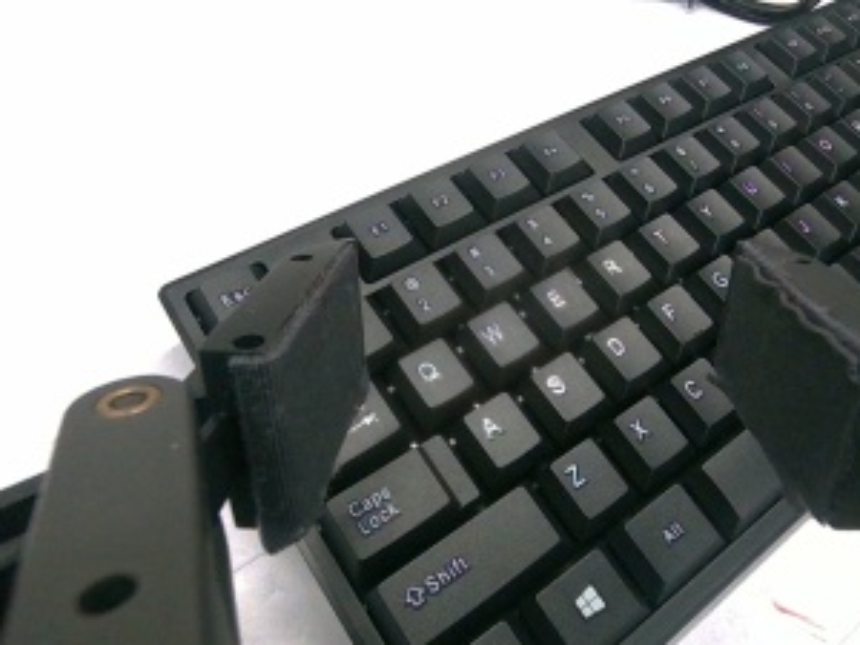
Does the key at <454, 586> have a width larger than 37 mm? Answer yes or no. No
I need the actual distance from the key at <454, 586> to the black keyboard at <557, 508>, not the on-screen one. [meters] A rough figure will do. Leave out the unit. 0.03
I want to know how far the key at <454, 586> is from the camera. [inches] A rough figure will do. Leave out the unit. 5
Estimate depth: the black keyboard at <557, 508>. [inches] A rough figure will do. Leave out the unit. 5
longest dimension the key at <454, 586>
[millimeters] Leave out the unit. 38
